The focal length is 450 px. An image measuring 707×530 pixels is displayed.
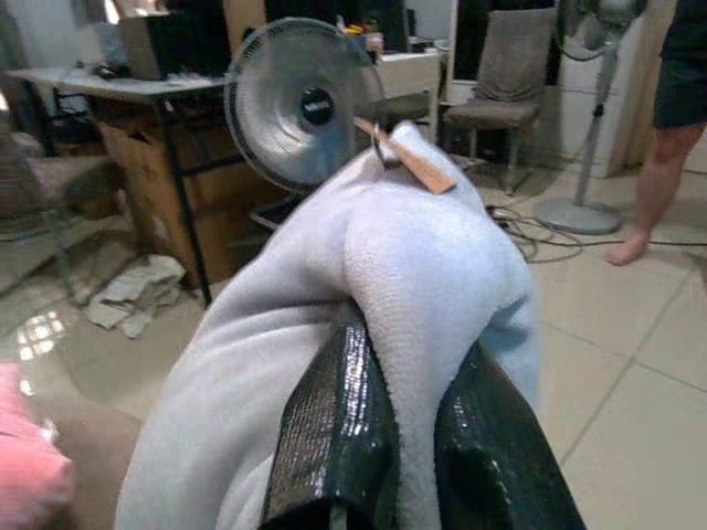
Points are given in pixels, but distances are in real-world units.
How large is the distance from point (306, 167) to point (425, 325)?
1.102 meters

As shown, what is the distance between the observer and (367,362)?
6.4 centimetres

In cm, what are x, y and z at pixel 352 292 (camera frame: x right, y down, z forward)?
(-0.1, 0.5, 8.4)

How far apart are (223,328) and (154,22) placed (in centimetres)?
133.1

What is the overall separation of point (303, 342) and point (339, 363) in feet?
0.133

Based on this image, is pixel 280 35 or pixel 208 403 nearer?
pixel 208 403

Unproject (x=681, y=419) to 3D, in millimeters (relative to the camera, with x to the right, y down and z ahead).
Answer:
(684, 327, 944)

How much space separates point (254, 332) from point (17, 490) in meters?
0.345

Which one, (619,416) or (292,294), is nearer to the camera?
(292,294)

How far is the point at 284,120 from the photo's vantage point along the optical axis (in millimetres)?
1092

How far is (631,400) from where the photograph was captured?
3.227ft

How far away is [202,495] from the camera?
0.091m

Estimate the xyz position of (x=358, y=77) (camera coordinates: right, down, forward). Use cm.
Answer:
(0.3, -48.5, 116.5)

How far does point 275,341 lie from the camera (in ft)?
0.356

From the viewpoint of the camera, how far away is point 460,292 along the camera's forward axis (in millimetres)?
72

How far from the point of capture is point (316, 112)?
108.5 cm

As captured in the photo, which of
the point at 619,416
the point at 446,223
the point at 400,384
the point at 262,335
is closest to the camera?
the point at 400,384

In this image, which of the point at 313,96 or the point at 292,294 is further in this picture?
the point at 313,96

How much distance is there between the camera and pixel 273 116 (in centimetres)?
108.2

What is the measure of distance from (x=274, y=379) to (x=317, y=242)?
3.3cm

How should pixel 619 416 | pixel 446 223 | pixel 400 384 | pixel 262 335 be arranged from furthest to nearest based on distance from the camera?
1. pixel 619 416
2. pixel 262 335
3. pixel 446 223
4. pixel 400 384

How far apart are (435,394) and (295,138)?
1106 millimetres

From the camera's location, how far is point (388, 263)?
2.91 inches
